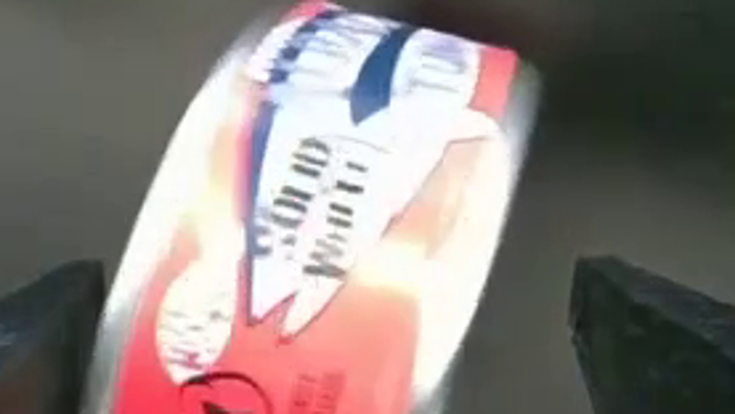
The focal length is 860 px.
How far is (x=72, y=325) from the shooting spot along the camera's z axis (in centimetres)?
8.8

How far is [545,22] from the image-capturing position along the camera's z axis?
0.481ft

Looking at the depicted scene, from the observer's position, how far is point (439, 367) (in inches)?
3.61

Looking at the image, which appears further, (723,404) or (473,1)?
(473,1)

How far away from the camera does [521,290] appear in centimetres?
16.4

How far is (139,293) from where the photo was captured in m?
0.092

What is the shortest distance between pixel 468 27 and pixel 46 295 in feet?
0.295

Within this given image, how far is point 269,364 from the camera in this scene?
0.090 m

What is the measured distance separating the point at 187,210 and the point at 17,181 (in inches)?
4.41

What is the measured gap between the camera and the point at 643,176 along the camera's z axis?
151 mm

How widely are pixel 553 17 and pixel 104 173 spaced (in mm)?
97

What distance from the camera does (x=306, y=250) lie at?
9.1 centimetres

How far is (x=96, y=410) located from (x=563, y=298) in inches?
3.74

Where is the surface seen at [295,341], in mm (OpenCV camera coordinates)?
(-8, 14, 90)

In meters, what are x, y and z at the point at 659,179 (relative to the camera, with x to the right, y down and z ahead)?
(0.048, -0.005, 0.151)

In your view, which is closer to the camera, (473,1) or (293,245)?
(293,245)

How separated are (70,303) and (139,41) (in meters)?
0.093

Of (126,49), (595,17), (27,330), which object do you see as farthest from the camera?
(126,49)

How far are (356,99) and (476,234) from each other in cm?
2.0

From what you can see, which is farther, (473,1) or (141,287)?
(473,1)

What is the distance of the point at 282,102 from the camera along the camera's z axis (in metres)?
0.096

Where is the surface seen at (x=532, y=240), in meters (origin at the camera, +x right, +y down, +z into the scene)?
(0.029, 0.006, 0.160)

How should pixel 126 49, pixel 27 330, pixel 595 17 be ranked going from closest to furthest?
pixel 27 330, pixel 595 17, pixel 126 49
